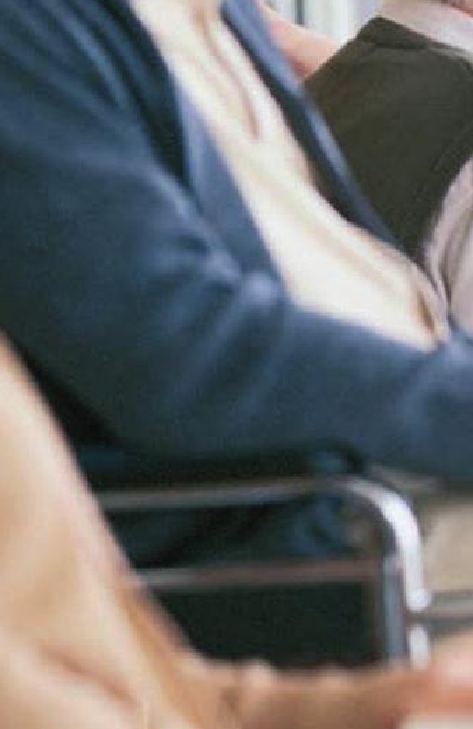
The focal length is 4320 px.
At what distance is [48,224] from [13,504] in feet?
2.51

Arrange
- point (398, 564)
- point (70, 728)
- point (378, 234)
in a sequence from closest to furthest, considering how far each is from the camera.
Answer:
point (70, 728)
point (398, 564)
point (378, 234)

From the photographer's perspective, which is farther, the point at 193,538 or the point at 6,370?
the point at 193,538

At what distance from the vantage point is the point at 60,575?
7.03ft

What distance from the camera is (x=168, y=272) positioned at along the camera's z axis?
2.89 metres

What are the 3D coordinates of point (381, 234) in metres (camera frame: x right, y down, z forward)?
(0.11, -0.10, 3.38)

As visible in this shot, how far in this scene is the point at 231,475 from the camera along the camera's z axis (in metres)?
3.03

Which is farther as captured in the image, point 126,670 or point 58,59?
point 58,59

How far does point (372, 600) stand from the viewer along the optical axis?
2895 mm

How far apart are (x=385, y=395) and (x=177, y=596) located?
9.0 inches

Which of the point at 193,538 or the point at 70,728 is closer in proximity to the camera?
the point at 70,728

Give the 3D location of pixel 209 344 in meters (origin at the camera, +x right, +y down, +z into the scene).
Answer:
(-0.02, -0.01, 2.90)

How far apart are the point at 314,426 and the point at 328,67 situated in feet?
3.28

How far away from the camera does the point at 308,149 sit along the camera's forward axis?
3.36 meters

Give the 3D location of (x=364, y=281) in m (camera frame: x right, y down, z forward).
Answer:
(0.10, -0.06, 3.27)

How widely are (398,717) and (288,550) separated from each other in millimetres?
713

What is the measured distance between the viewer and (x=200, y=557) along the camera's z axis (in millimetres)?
3065

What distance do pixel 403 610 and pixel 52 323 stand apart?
302 mm

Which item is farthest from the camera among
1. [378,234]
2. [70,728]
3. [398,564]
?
[378,234]

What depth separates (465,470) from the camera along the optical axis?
306 centimetres

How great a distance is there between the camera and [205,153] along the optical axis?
3063 millimetres

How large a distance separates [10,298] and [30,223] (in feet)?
0.20

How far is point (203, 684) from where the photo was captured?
7.93 ft
